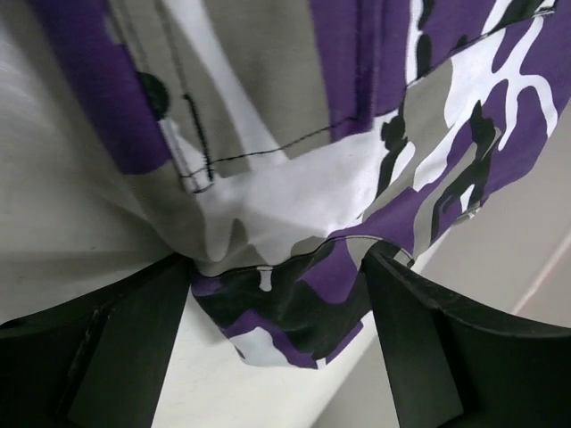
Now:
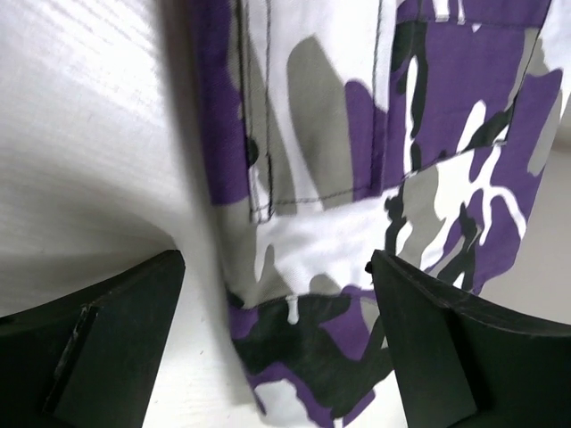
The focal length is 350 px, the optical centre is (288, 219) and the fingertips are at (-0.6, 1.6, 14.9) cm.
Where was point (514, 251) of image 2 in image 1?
[536, 153]
